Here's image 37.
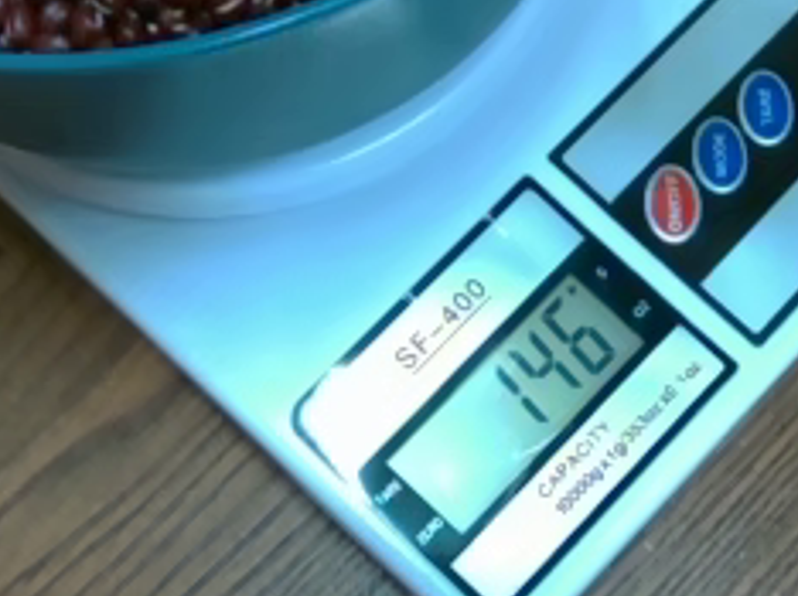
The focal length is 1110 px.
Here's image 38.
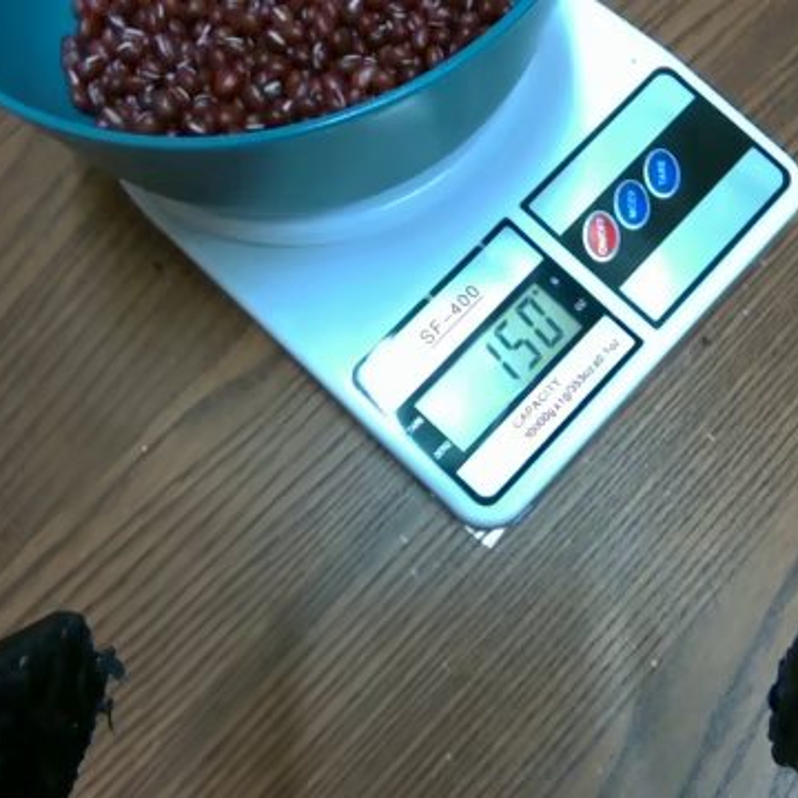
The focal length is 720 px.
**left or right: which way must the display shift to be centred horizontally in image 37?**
Left

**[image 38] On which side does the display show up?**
Right

